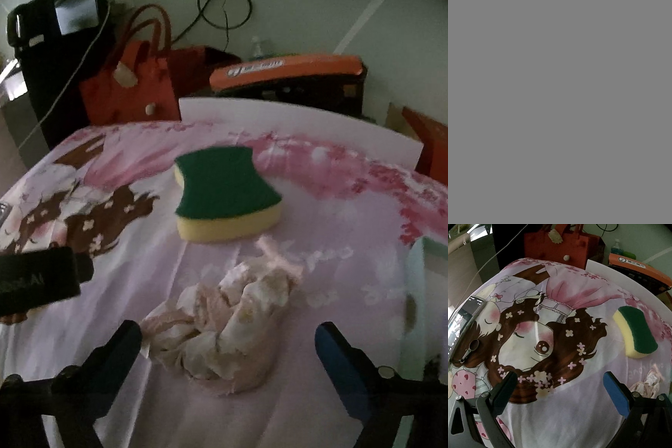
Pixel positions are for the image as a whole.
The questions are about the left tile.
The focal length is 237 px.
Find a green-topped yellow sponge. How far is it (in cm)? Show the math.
Position in the image: (228, 195)
Edges: (180, 199), (271, 185)
Size in pixels = √((271 - 180)² + (199 - 185)²) = 92 px
Real size ≈ 6.8 cm
Distance = focal length × real size / size in pixels = 237 × 6.8 / 92 = 17.5 cm
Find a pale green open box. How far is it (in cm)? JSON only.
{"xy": [414, 292], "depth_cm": 11.9}
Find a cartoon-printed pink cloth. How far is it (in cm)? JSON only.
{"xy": [183, 408], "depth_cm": 10.4}
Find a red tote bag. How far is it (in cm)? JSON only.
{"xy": [129, 88], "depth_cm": 37.2}
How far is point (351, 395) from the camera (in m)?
0.065
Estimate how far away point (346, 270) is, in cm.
15.2
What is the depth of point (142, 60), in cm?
32.7
